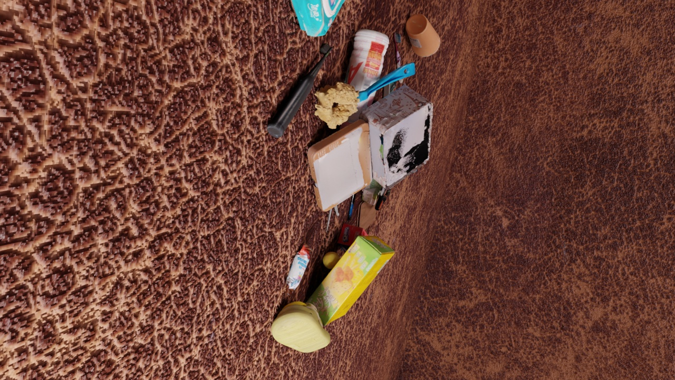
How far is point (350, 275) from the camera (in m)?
1.089
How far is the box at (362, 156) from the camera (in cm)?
96.0
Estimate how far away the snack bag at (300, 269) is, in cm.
95.1
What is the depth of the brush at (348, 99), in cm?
90.2
